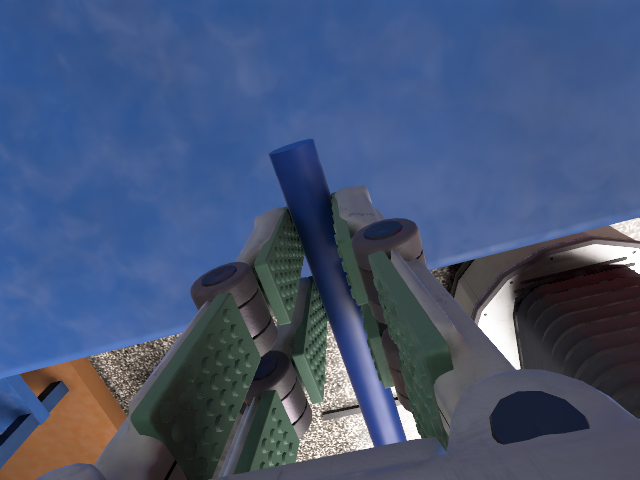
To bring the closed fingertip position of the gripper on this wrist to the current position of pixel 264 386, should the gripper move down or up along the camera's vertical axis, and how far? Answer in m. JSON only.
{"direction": "down", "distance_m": 0.024}

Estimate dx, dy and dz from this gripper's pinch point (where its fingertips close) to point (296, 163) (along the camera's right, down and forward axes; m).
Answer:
(-0.011, -0.039, -0.008)

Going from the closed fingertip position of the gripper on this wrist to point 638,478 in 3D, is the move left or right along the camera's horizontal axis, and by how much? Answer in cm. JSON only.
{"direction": "right", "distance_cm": 2.0}

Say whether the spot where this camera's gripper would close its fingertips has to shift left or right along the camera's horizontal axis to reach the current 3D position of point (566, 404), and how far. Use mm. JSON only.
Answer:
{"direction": "right", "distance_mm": 20}

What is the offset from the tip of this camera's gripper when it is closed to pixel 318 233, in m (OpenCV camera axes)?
(-0.004, -0.016, 0.001)

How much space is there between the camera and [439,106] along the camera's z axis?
10.27 inches

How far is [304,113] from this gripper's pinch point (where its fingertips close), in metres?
0.173

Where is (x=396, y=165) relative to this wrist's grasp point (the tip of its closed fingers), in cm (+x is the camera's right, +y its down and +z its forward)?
(5.4, -7.0, 14.9)

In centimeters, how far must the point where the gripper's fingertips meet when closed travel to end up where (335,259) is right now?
0.9

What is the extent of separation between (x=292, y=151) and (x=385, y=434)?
12.9 cm

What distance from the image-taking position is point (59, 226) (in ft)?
1.009

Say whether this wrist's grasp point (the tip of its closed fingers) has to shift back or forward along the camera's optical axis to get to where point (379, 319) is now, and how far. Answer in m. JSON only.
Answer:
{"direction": "back", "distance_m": 0.038}

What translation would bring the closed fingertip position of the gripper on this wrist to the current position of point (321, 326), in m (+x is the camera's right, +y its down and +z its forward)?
(-0.003, 0.017, 0.006)

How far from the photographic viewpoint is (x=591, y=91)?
0.831 feet

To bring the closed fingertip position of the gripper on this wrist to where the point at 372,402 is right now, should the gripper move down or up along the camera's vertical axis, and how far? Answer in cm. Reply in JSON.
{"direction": "down", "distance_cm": 5.5}

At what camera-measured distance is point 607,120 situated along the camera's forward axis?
0.260 metres

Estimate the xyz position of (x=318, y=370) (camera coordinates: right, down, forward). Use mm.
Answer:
(0, 40, 115)

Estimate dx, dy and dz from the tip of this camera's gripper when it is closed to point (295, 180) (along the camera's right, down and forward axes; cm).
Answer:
(-1.1, -3.3, -0.6)
